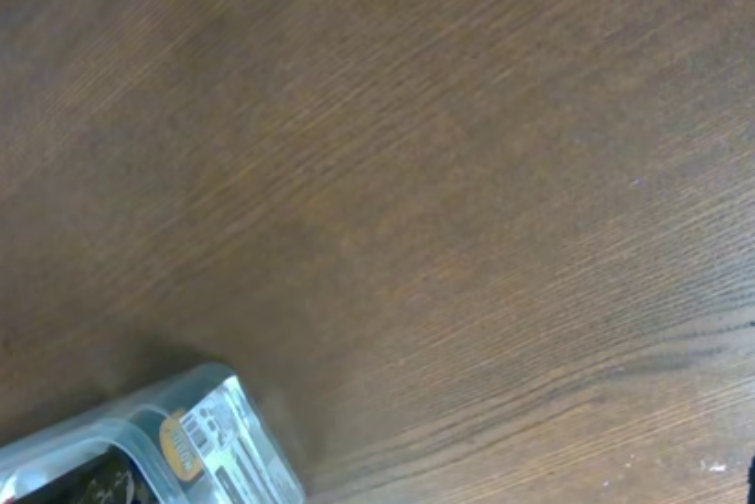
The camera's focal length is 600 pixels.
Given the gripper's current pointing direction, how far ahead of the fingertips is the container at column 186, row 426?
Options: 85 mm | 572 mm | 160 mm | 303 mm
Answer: 160 mm
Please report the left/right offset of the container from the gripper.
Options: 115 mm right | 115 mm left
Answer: 115 mm left
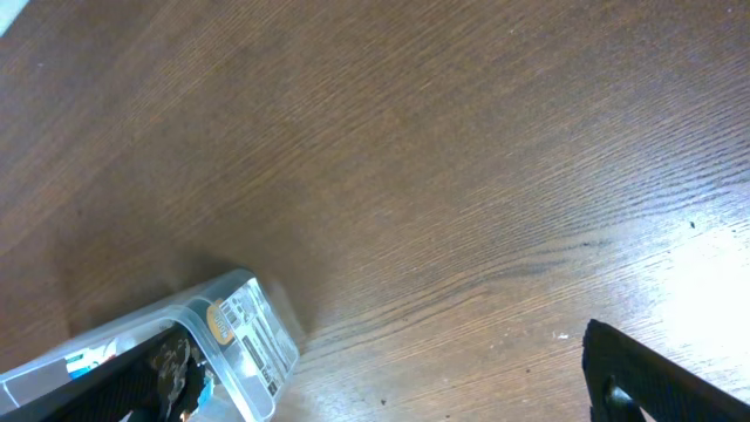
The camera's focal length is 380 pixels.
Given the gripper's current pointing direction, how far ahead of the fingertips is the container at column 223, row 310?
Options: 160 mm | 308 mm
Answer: 160 mm
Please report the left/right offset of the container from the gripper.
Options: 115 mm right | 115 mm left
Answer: 115 mm left
